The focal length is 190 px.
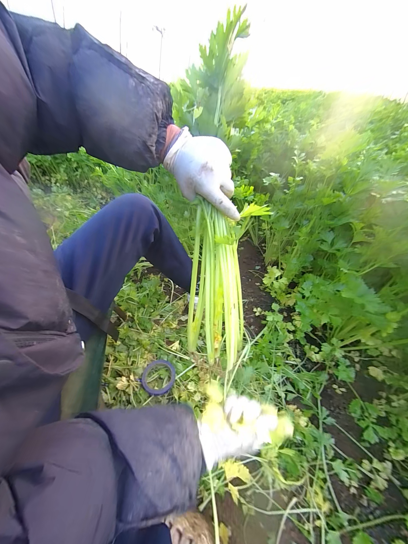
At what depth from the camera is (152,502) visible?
0.699ft

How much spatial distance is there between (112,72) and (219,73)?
163 millimetres

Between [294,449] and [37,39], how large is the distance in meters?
0.876

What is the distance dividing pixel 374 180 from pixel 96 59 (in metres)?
0.612

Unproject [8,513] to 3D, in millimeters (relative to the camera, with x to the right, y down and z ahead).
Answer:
(-161, 198, 145)

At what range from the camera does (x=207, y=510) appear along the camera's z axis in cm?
40.5

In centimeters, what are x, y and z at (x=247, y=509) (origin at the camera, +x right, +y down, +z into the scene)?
(9.7, 53.4, 41.6)

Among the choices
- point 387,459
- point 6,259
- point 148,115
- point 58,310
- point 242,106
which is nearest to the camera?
point 6,259

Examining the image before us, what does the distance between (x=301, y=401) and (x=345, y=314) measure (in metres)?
0.296

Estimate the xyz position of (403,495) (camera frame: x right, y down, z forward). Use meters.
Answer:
(0.483, 0.543, 0.462)

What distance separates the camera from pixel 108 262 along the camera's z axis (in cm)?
44.8

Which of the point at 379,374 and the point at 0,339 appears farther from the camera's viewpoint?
the point at 379,374

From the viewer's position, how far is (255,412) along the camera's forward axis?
0.305 m

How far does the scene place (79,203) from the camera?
4.309 feet

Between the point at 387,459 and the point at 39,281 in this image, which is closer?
the point at 39,281

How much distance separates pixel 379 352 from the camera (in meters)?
0.634

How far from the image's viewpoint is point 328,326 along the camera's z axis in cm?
73.7

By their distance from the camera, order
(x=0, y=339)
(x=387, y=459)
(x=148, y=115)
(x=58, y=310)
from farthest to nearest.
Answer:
(x=387, y=459)
(x=148, y=115)
(x=58, y=310)
(x=0, y=339)

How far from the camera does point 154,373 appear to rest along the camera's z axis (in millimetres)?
587

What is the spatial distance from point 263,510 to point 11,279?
66.3 centimetres

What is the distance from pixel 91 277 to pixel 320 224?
26.44 inches

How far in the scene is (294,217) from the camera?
832mm
